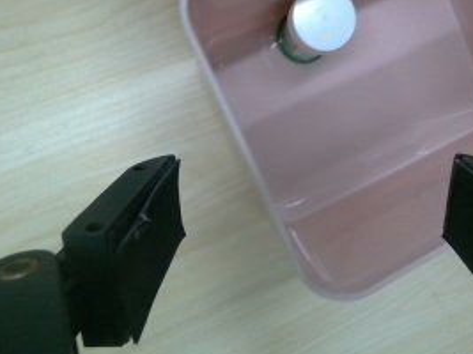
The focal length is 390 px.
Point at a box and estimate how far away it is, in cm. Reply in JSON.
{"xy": [395, 119], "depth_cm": 30.4}
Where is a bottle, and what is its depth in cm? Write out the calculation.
Position in the image: (317, 22)
Endpoints: (293, 3), (339, 49)
Span in the image = sqrt((339 - 293)**2 + (49 - 3)**2) = 65 px
Physical span ~ 3.9 cm
Depth = focal length * physical span / span in the image = 390 * 3.9 / 65 = 23.4 cm
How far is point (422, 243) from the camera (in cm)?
18.4
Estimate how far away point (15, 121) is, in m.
0.252
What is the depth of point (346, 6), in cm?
23.4
